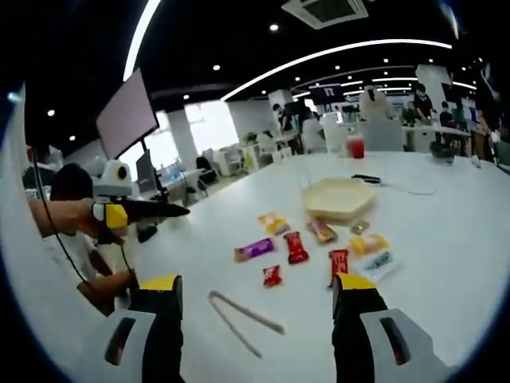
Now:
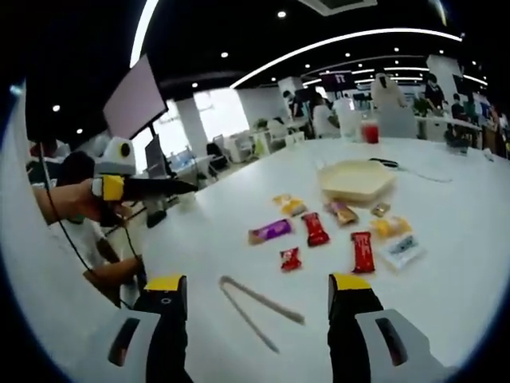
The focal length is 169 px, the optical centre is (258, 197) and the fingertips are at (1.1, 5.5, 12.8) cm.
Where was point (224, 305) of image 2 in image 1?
[213, 317]
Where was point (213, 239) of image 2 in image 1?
[202, 256]
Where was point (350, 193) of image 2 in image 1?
[331, 212]
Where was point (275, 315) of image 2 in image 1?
[258, 326]
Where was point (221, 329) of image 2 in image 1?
[211, 338]
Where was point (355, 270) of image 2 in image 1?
[330, 286]
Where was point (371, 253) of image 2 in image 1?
[347, 269]
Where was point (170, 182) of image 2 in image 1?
[164, 204]
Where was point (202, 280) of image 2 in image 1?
[193, 294]
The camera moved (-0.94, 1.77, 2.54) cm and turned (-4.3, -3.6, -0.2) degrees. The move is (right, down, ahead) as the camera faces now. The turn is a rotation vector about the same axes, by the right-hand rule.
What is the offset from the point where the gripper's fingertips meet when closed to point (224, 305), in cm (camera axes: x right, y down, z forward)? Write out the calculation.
Match in image 1: (213, 317)
Lens distortion: too large to triangulate
Depth: about 20.1 cm
Right of the camera: about -4.8 cm
Down from the camera: about 15.2 cm
From the fingertips = (right, down, depth) - fingertips = (-4.8, 15.2, 20.1) - (1.1, 5.5, 12.8) = (-5.9, 9.7, 7.3) cm
Would the fingertips close on that exact spot? no
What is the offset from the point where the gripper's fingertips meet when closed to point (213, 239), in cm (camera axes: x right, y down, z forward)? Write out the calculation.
Match in image 1: (202, 256)
Lens distortion: small
Corrected for the turn = (202, 256) rotated by (4.3, 3.6, 0.2) degrees = (215, 241)
Shift in x = 215 - 213 = 2 px, too small to triangulate
Depth: about 36.6 cm
Right of the camera: about -10.3 cm
Down from the camera: about 9.5 cm
From the fingertips = (right, down, depth) - fingertips = (-10.3, 9.5, 36.6) - (1.1, 5.5, 12.8) = (-11.4, 4.0, 23.8) cm
Would the fingertips close on that exact spot? no
